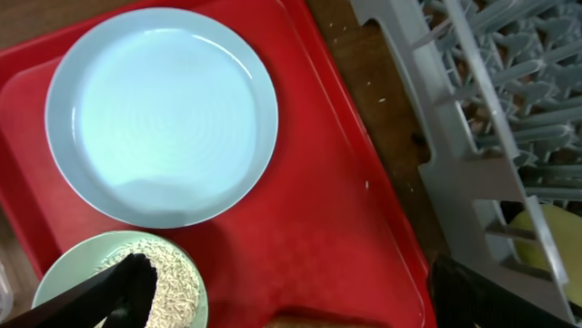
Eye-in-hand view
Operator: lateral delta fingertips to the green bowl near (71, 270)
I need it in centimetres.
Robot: About 16.2 cm to the left.
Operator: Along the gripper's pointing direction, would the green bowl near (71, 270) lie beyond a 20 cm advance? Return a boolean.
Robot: false
